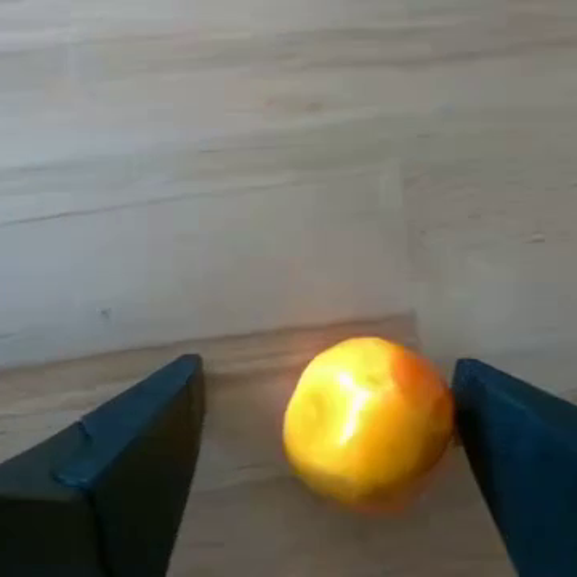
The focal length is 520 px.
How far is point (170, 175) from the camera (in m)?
0.104
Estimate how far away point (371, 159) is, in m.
0.108
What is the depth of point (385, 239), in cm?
11.0
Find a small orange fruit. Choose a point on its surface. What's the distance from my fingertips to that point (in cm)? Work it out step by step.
Where the fingertips would meet: pixel (327, 383), depth ≈ 11.0 cm
Small orange fruit: pixel (369, 419), depth ≈ 8.9 cm
Ahead = object depth - fingertip depth = 8.9 - 11.0 = -2.1 cm
Right of the fingertips ≈ 0.5 cm
Down from the fingertips ≈ 0.3 cm
Total distance = √(ahead² + right² + down²) = √((-2.1)² + 0.5² + 0.3²) = 2.2 cm
